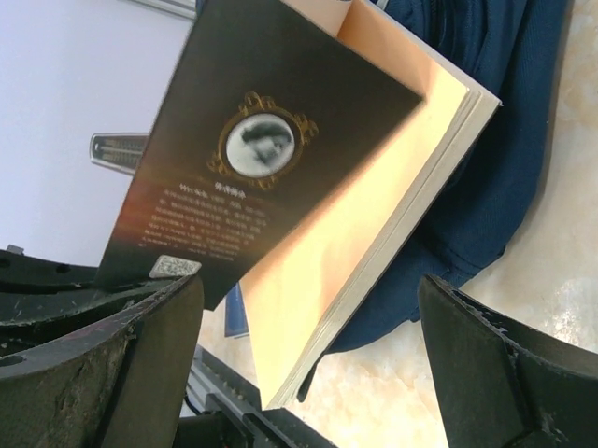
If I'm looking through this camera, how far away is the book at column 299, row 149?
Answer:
Looks like 17.5 cm.
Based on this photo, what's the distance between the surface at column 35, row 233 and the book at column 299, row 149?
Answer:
Around 72.2 cm.
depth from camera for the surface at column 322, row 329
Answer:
Looks like 20.5 cm.
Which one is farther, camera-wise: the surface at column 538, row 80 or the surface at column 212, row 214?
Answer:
My answer is the surface at column 212, row 214.
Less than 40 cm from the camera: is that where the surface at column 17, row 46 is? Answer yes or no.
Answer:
No
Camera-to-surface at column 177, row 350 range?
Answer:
Roughly 12.1 cm.
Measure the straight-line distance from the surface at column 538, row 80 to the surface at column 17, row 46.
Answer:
Roughly 87.9 cm in a straight line.
